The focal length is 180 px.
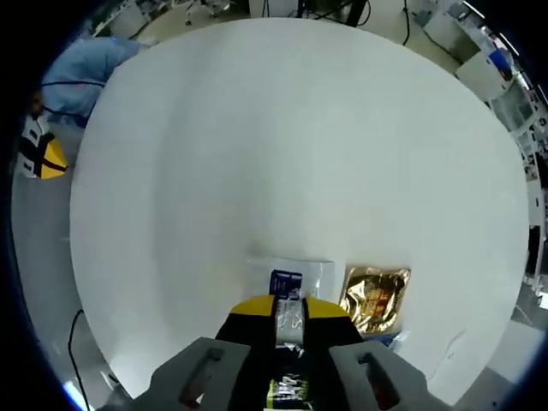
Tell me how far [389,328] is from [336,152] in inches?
6.47

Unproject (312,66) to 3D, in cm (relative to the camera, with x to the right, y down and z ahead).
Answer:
(2.6, -14.4, 13.1)

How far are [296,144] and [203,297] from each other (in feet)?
0.457

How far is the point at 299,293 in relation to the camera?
0.401ft

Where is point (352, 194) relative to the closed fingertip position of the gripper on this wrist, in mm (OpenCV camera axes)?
(38, -70, 1)

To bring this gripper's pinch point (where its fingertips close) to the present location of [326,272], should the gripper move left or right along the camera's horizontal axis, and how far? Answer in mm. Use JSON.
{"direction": "right", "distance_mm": 19}

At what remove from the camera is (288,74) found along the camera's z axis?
0.130 meters

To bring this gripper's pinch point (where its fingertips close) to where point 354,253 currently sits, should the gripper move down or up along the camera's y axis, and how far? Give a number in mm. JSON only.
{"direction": "up", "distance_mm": 26}

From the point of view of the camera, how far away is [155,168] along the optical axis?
0.123 m

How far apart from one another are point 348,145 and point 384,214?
61mm

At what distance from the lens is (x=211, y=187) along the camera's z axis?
0.410ft

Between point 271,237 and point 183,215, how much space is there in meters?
0.070

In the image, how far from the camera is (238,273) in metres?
0.124

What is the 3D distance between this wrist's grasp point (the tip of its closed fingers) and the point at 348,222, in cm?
6.1

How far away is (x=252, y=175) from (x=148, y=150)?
107 millimetres

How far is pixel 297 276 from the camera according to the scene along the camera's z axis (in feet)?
0.398

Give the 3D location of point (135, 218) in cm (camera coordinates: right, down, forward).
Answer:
(-13.5, 0.4, 12.2)

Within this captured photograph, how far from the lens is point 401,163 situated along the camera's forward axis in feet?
0.430

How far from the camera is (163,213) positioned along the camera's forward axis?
123mm

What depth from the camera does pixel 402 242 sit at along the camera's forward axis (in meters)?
0.129

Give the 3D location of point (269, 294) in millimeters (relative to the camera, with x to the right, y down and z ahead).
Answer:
(-12, 57, 121)

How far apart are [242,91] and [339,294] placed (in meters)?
0.187
